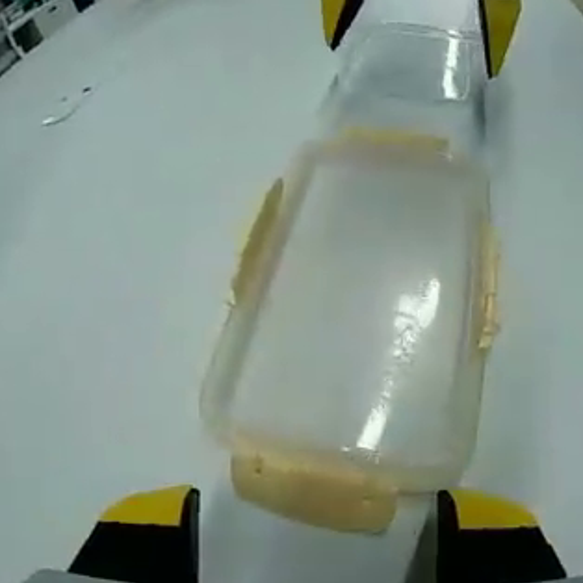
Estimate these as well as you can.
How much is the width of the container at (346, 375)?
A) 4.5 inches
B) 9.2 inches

A) 4.5 inches

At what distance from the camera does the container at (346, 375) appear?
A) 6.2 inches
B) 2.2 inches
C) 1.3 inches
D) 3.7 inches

A) 6.2 inches

